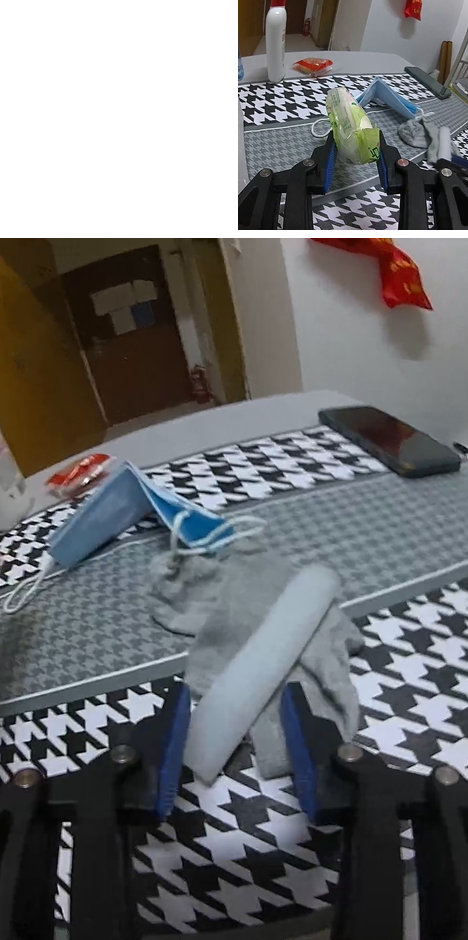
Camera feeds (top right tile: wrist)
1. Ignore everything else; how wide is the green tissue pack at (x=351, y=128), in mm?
30 millimetres
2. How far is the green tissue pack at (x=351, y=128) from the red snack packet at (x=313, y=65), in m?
0.242 metres
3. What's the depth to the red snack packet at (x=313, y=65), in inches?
12.2 inches
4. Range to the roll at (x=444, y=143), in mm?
198 millimetres
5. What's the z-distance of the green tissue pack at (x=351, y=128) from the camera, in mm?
104 millimetres
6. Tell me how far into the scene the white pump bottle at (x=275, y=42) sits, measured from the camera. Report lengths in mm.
220 millimetres
